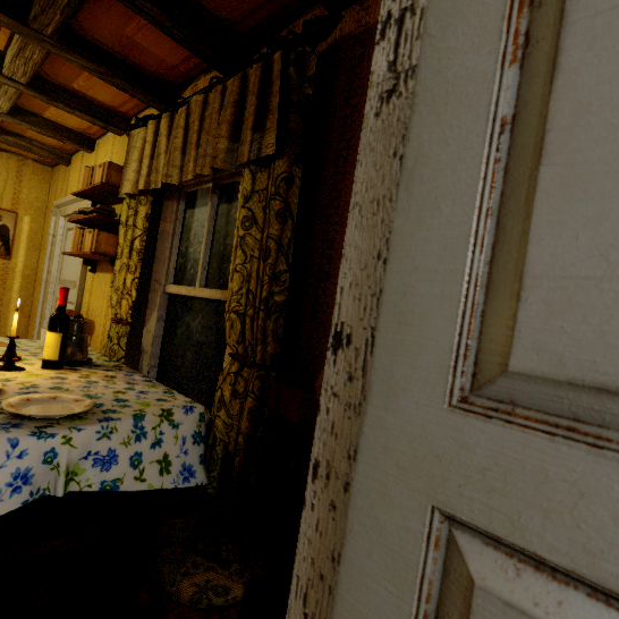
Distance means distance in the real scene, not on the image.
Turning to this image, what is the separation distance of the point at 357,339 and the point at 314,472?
0.29m

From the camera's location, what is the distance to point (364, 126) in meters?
0.77

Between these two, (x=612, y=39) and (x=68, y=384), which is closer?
(x=612, y=39)

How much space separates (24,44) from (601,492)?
11.2 ft

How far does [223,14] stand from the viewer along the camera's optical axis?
197 centimetres

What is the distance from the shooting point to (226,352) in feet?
6.44

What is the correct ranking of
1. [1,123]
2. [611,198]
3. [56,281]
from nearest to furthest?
[611,198] → [1,123] → [56,281]

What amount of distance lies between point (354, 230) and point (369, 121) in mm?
228

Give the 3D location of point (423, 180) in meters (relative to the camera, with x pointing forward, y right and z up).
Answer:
(0.63, 0.19, 0.22)

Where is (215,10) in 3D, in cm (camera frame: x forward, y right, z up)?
(196, -50, 159)

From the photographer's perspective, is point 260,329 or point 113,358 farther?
point 113,358

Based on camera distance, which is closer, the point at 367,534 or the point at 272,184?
the point at 367,534

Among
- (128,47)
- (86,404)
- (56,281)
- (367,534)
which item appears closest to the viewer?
(367,534)

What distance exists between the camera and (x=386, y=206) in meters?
0.71

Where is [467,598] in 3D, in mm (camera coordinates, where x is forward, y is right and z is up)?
(507, 223, -407)

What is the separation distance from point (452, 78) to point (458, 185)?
19 centimetres

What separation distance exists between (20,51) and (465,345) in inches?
129

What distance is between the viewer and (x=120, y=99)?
2990 millimetres

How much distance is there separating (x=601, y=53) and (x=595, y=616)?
27.5 inches

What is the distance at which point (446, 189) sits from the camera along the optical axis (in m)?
0.60

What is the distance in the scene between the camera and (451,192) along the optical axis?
593mm

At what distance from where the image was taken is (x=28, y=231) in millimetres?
4892

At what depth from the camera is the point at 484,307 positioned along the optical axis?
558mm
